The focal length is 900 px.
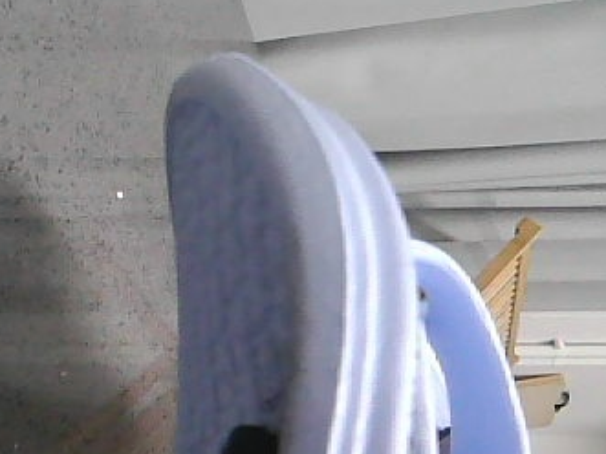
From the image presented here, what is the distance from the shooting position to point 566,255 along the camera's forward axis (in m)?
1.204

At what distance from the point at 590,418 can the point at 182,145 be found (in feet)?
5.922

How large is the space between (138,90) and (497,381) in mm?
326

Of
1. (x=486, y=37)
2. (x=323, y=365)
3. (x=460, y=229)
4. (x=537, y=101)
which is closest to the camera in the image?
(x=323, y=365)

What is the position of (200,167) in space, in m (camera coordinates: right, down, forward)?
(-0.017, -0.010, 0.153)

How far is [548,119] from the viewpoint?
926mm

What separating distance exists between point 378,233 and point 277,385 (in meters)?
0.024

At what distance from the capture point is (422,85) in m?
0.889

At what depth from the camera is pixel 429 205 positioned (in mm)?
1136

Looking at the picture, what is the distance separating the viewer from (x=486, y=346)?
231mm

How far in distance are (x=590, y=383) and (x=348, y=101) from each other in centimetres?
95.1

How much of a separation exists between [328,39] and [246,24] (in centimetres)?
9.4

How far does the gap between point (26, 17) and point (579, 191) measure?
2.695ft

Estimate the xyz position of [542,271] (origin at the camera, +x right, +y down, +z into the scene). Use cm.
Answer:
(33.4, 6.3, 125.1)

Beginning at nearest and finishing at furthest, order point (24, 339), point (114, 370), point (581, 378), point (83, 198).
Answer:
point (24, 339) → point (83, 198) → point (114, 370) → point (581, 378)

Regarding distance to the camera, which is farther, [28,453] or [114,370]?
[114,370]

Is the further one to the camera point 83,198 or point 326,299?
point 83,198

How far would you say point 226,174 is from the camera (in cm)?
14.2

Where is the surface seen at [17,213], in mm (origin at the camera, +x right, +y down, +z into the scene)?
(-113, -5, 361)

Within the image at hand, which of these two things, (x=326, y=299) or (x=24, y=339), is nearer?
(x=326, y=299)

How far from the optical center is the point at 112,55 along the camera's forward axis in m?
0.470

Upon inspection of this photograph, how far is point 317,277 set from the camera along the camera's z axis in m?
0.107

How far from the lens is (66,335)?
40.5 centimetres
